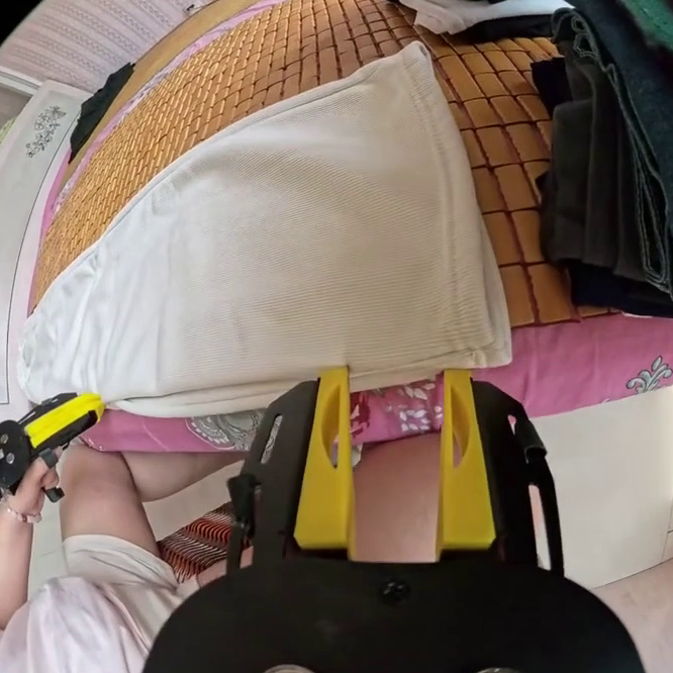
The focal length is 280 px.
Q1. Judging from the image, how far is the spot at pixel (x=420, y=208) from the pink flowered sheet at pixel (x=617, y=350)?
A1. approx. 18.4cm

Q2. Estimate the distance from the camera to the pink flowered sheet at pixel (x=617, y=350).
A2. approx. 14.1cm

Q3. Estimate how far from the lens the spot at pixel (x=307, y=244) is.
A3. approx. 21.5cm

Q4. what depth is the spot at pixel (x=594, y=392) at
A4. approx. 16.1cm

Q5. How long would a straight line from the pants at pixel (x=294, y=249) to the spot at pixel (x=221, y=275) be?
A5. approx. 8.0cm

